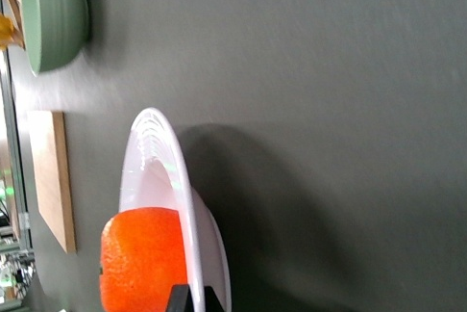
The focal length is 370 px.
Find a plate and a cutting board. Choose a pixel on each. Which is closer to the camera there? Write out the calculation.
Plate: at (156, 178), depth ≈ 23.6 cm
Cutting board: at (47, 125), depth ≈ 63.7 cm
Compare the depths: 23.6 < 63.7
Closer to the camera: plate
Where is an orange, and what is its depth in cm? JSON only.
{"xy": [143, 250], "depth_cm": 18.7}
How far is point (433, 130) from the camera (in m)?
0.119
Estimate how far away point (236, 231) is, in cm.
21.6
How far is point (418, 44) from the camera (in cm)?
11.9
